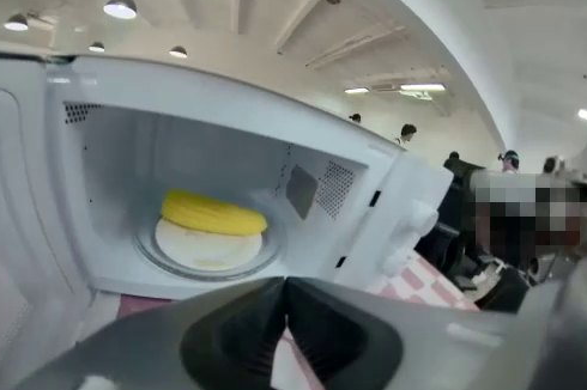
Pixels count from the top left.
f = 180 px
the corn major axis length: 149 mm
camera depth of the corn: 237 mm
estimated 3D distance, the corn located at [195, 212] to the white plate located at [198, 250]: 53 mm
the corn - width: 47 mm
